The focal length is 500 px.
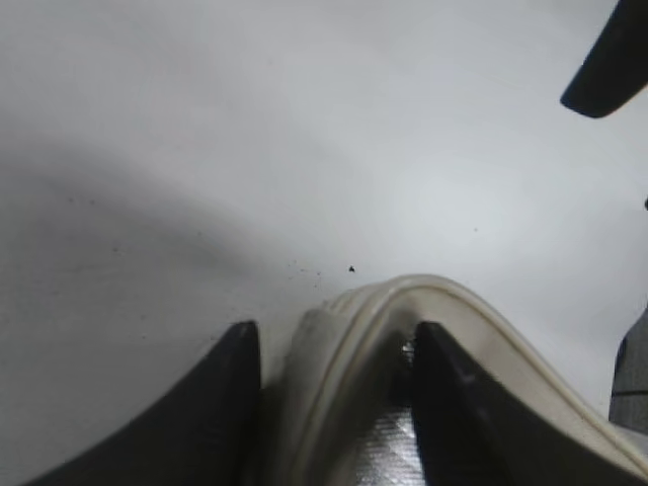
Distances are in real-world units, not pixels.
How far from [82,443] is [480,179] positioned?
255 millimetres

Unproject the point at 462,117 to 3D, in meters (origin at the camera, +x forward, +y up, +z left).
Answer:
(0.323, 0.070, -0.089)

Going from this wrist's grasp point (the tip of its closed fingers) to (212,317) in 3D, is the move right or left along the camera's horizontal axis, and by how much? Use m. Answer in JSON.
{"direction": "left", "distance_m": 0.055}

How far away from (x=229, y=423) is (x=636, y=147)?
0.400 meters

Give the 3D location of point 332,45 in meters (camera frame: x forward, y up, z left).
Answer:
(0.300, 0.109, -0.005)

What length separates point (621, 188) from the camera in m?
0.365

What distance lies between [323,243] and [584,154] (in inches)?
8.54

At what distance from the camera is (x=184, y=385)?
8.8 centimetres

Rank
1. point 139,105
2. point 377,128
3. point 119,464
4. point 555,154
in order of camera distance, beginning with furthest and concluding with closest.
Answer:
point 555,154, point 377,128, point 139,105, point 119,464

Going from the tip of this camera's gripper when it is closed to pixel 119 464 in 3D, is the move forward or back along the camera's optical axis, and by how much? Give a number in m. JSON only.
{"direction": "back", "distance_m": 0.055}

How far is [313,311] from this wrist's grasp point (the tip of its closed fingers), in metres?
0.133

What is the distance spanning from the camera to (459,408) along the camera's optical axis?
0.085 meters

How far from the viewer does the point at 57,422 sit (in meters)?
0.202

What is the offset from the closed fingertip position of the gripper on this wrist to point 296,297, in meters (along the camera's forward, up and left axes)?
(0.132, 0.000, 0.017)

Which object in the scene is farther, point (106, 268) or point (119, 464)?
point (106, 268)

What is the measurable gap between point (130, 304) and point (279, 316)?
6.9 cm

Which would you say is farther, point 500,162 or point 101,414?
point 500,162

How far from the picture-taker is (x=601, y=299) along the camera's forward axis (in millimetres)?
333

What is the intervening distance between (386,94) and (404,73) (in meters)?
0.022

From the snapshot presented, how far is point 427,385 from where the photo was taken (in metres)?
0.103

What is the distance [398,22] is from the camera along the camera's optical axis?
32.3cm

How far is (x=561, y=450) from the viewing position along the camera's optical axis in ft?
0.232

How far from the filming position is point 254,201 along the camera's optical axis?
25.6 cm

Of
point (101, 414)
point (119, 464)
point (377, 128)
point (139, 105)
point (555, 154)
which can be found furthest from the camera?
point (555, 154)

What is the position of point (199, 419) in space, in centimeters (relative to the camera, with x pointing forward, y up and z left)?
(7.8, -3.0, 1.9)

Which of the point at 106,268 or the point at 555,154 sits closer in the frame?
the point at 106,268
